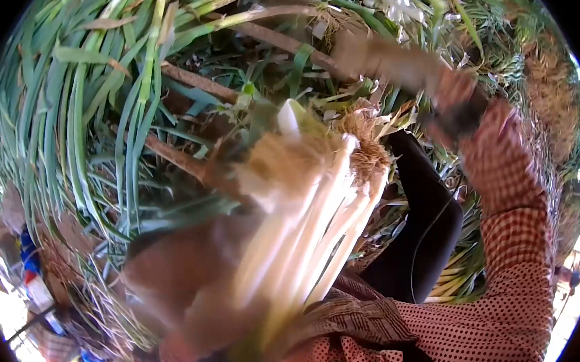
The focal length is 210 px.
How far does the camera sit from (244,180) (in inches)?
9.53

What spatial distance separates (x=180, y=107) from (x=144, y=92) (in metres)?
0.333

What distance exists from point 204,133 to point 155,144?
0.904 feet

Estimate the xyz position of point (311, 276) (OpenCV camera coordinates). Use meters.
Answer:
(0.028, 0.122, 0.246)

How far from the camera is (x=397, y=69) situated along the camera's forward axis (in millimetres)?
169

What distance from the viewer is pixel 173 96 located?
0.635 meters

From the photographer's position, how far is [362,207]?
288 mm

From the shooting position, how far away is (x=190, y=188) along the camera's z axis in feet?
2.194

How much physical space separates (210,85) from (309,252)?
1.218 ft

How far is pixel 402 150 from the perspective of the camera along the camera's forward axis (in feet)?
1.688

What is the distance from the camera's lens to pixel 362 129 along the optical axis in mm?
373

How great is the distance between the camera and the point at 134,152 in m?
0.369

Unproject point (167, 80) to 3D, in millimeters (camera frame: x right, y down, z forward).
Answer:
(-289, -245, 391)

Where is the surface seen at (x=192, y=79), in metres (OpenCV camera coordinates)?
(-0.210, -0.223, 0.377)

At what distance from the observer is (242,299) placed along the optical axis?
21.3 cm
